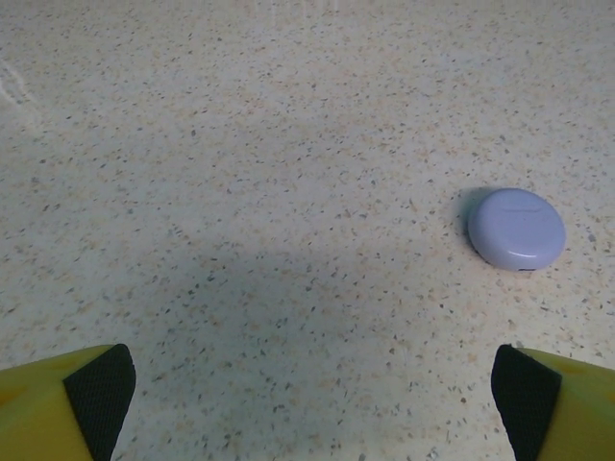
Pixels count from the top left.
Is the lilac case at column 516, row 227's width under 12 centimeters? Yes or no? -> Yes
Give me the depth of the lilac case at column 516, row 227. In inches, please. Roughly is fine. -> 8 inches
